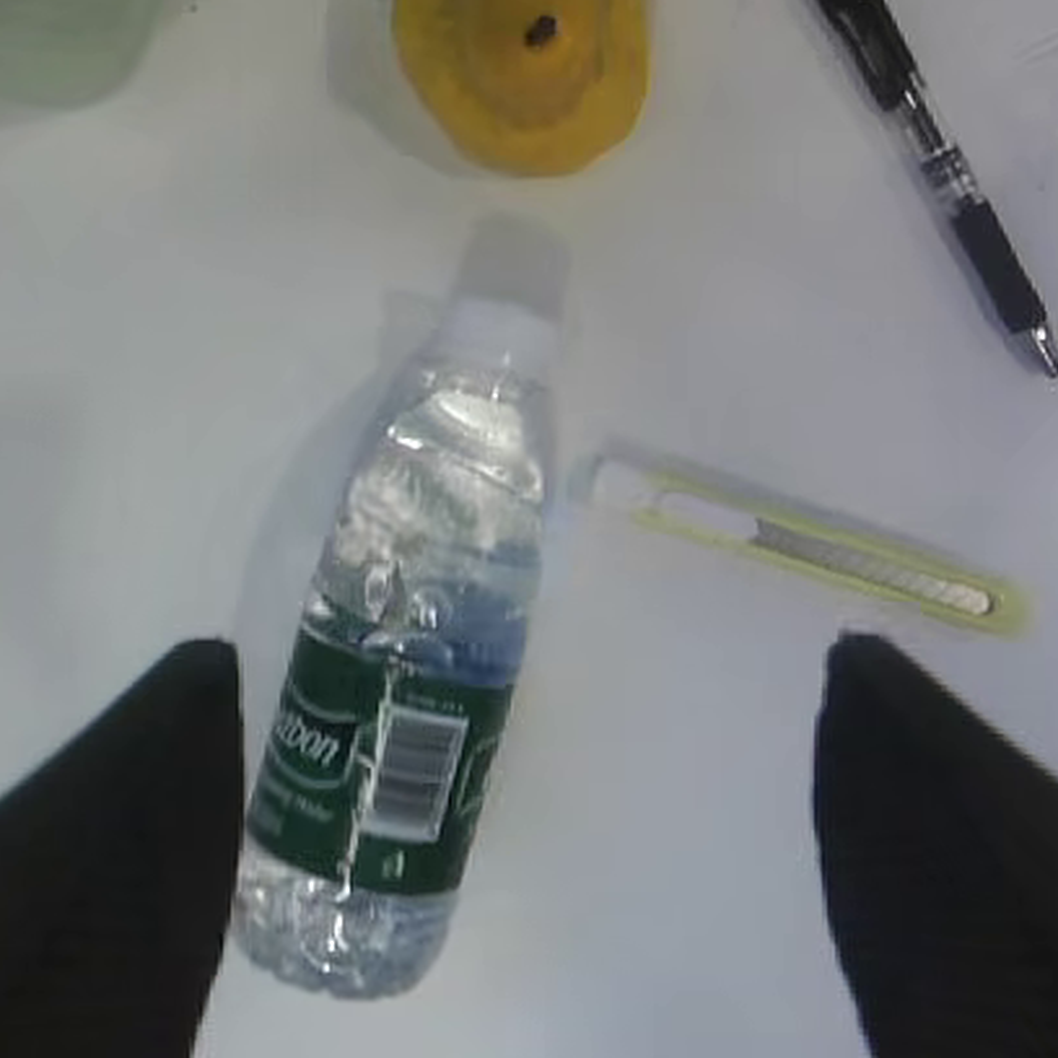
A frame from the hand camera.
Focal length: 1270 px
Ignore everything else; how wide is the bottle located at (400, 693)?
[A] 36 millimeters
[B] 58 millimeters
[B] 58 millimeters
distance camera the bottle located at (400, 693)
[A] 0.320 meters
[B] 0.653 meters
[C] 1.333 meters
[A] 0.320 meters
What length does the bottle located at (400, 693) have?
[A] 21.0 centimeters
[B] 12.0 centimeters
[A] 21.0 centimeters
